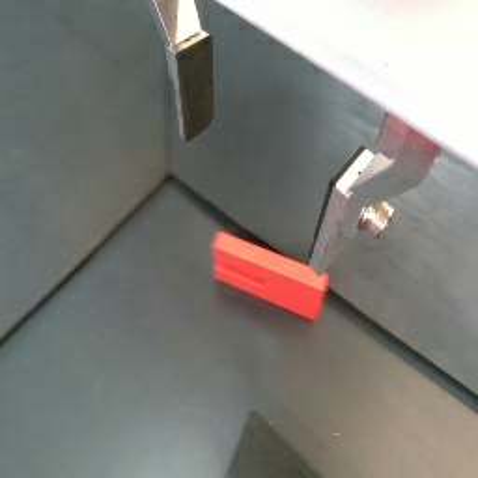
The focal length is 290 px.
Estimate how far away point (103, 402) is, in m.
0.235
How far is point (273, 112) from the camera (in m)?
0.301
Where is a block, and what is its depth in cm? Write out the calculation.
Location: (269, 277)
Endpoints: (214, 252), (324, 299)
Apparent size = √((324 - 214)² + (299 - 252)²) = 120 px
True size ≈ 10.0 cm
Distance from the camera = focal length · true size / apparent size = 290 · 10.0 / 120 = 24.2 cm
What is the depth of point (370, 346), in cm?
25.9
